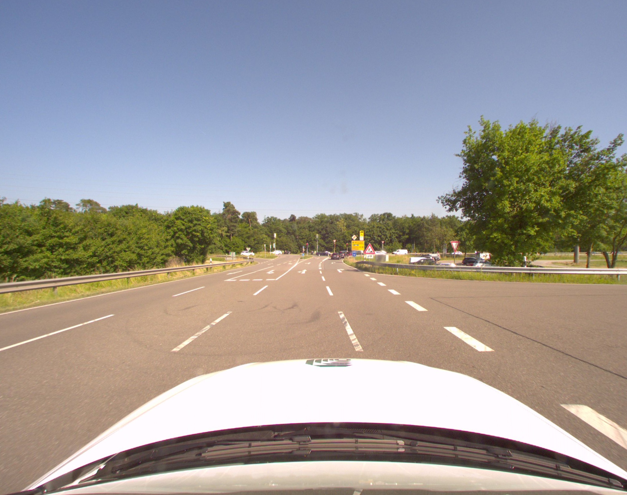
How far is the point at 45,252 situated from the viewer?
2026 centimetres

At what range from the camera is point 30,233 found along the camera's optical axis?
1937 cm

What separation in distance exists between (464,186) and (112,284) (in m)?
23.0

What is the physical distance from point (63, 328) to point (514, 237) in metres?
22.1

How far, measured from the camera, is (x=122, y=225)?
2956 centimetres

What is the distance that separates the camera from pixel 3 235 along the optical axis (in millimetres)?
17101

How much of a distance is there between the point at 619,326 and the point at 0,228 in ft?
88.9

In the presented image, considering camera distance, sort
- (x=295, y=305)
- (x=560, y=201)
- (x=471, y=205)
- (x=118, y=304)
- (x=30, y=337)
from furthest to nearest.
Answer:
(x=471, y=205) → (x=560, y=201) → (x=118, y=304) → (x=295, y=305) → (x=30, y=337)

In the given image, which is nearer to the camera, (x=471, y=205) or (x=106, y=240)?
(x=471, y=205)

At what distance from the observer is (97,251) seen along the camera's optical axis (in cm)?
2422

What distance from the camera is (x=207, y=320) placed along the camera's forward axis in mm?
6594

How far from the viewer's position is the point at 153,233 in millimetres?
32502

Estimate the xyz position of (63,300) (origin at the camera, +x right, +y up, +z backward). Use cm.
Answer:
(-890, -187, -1024)

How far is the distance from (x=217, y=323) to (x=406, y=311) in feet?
15.3

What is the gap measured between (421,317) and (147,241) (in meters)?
31.1

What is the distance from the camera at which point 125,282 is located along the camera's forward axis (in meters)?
17.1

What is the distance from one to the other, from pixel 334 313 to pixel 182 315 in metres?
3.87

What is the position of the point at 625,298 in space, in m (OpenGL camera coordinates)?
(9.94, -1.61, -8.38)

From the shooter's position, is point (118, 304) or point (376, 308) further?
point (118, 304)

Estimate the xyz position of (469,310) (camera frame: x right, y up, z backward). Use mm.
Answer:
(4041, -1615, -6942)

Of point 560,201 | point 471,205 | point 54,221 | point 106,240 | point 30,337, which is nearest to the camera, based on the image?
point 30,337

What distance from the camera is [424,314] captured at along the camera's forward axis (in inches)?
268
